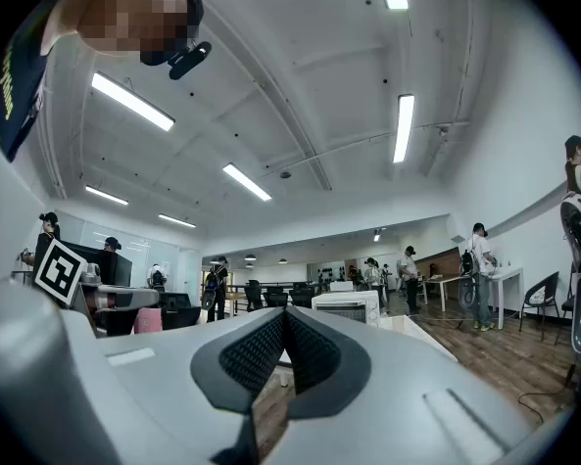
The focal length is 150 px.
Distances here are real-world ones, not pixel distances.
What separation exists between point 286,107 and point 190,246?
5.599m

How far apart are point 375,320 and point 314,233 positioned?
3.067m

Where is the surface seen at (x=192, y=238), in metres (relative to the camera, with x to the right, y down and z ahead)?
(-3.880, 0.221, 5.190)

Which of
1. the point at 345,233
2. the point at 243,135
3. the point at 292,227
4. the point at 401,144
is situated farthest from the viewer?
the point at 292,227

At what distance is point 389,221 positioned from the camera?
2.985 metres

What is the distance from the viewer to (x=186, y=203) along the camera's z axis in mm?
4218

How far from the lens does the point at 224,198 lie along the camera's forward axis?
429.5 centimetres

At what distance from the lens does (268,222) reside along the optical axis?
445.5 centimetres

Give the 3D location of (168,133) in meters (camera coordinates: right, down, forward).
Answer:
(-2.273, -1.867, 1.956)

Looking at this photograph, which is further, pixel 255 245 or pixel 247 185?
pixel 255 245

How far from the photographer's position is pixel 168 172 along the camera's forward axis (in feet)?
9.611

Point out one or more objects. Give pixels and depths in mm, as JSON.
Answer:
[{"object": "toaster oven", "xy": [346, 304], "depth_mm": 814}]

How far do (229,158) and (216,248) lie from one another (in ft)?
11.899

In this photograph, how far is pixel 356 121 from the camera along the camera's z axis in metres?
2.002

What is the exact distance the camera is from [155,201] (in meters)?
3.938

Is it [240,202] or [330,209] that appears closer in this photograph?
[330,209]

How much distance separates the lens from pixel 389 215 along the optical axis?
301.6 cm

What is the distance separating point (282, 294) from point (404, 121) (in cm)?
339.4
